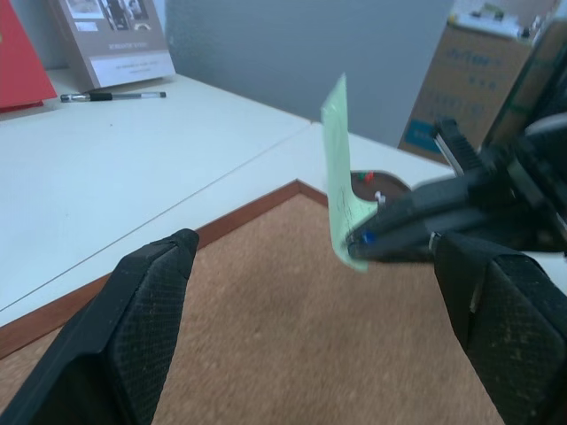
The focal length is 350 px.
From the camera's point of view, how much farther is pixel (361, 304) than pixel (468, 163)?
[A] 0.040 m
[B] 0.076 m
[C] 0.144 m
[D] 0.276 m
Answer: B
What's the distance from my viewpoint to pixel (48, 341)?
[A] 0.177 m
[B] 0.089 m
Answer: A
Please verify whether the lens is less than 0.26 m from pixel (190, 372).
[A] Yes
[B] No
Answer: A
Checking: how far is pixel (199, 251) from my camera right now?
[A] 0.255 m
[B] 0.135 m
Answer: A
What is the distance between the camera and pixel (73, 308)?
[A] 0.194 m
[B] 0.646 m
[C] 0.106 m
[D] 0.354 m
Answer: A
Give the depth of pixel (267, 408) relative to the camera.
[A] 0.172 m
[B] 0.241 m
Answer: A
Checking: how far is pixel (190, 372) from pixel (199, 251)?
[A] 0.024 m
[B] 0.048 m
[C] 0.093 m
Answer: C
